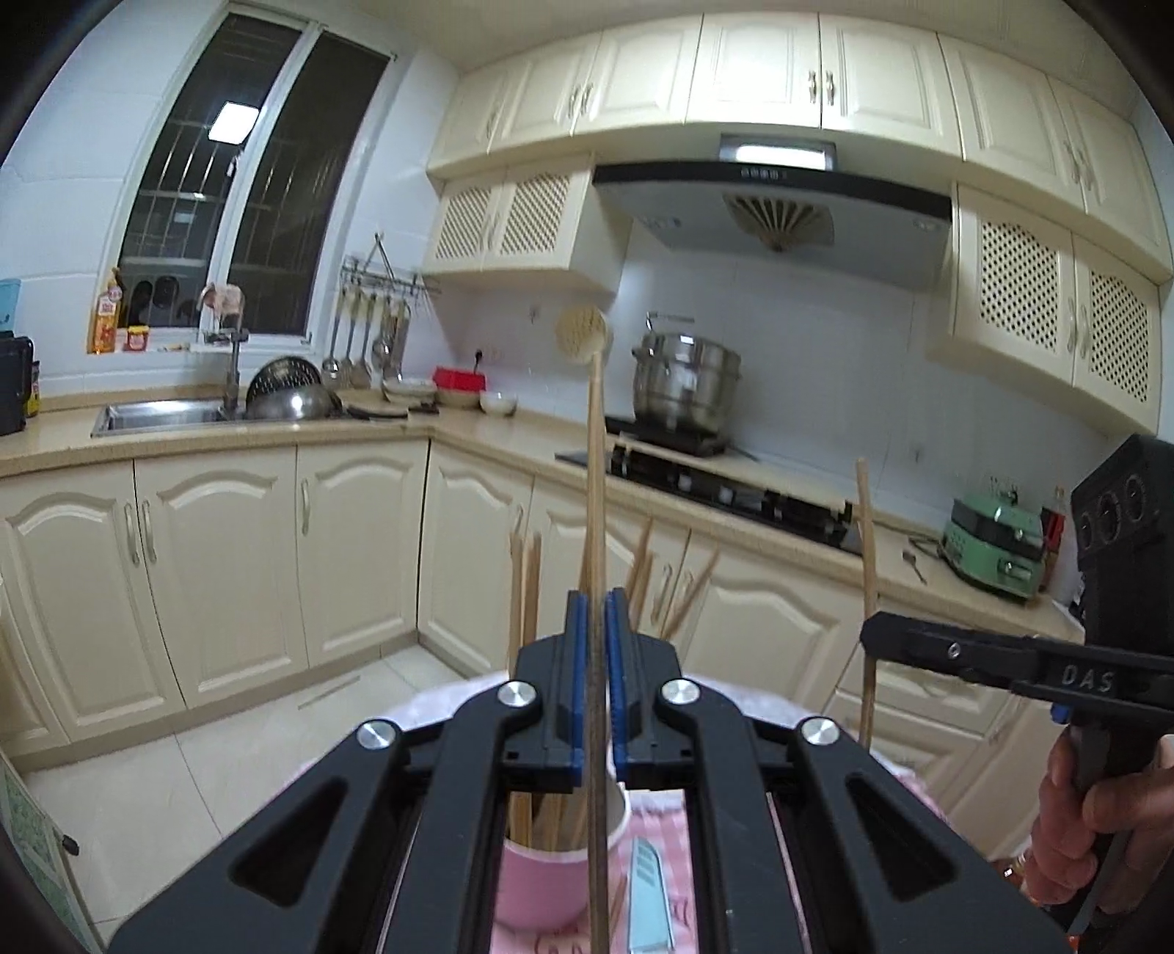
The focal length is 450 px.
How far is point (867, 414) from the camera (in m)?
1.162
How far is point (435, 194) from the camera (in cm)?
151.7
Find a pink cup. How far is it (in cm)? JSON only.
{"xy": [548, 872], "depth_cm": 14.9}
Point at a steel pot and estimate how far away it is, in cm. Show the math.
Location: (687, 379)
Endpoints: (634, 377), (735, 388)
Size in pixels = √((735 - 634)² + (388 - 377)²) = 102 px
Actual size ≈ 26.7 cm
Depth = focal length × actual size / size in pixels = 450 × 26.7 / 102 = 117.8 cm
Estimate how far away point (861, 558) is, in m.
0.781
